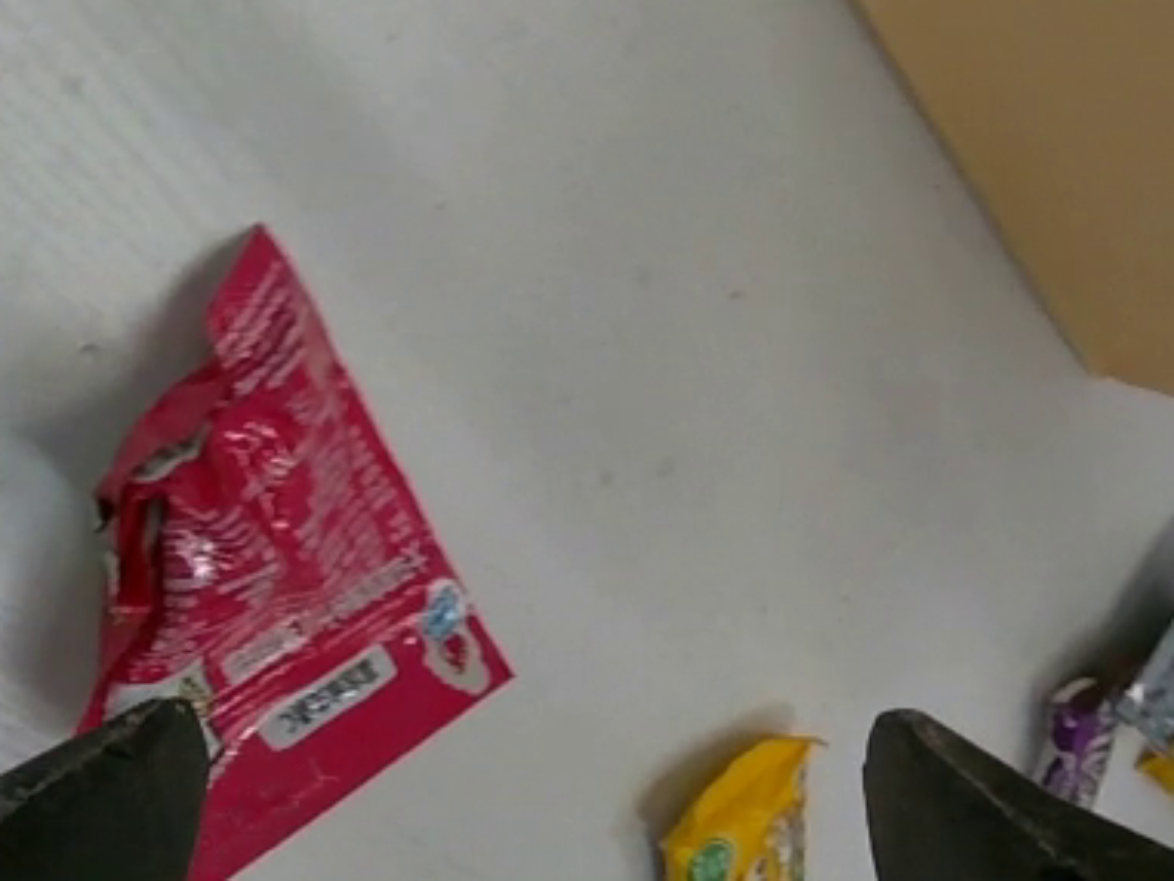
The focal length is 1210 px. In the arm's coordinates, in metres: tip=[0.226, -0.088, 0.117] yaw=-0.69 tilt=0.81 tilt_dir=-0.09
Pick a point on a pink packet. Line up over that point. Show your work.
Pink packet: pixel (281, 586)
Where the gripper would land: (252, 543)
Error right in the image: about 0.007 m
Error up in the image: about -0.013 m
Image right, in the arm's axes = (cos(yaw), sin(yaw)) = (cos(-0.69), sin(-0.69)) = (0.771, -0.637)
Image up, in the arm's axes = (-sin(yaw), cos(yaw)) = (0.637, 0.771)
Move = error right * image right + error up * image up = 0.007 * (0.771, -0.637) + (-0.013) * (0.637, 0.771) = (-0.003, -0.014) m
New position = tip + move = (0.226, -0.088) + (-0.003, -0.014) = (0.223, -0.102) m
Length of the move = sqrt((-0.003)^2 + (-0.014)^2) = 0.014 m
Lined up before the move (within 0.02 m)? 0.014 < 0.02, so yes
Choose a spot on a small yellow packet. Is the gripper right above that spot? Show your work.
Small yellow packet: pixel (734, 854)
Where the gripper would land: (252, 543)
Error right in the image: about 0.139 m
Error up in the image: about -0.143 m
Image right, in the arm's axes = (cos(yaw), sin(yaw)) = (cos(-0.69), sin(-0.69)) = (0.771, -0.637)
Image up, in the arm's axes = (-sin(yaw), cos(yaw)) = (0.637, 0.771)
Move = error right * image right + error up * image up = 0.139 * (0.771, -0.637) + (-0.143) * (0.637, 0.771) = (0.016, -0.199) m
New position = tip + move = (0.226, -0.088) + (0.016, -0.199) = (0.242, -0.287) m
Length of the move = sqrt(0.016^2 + (-0.199)^2) = 0.200 m
Lined up (within 0.02 m)? 0.200 >= 0.02, so no
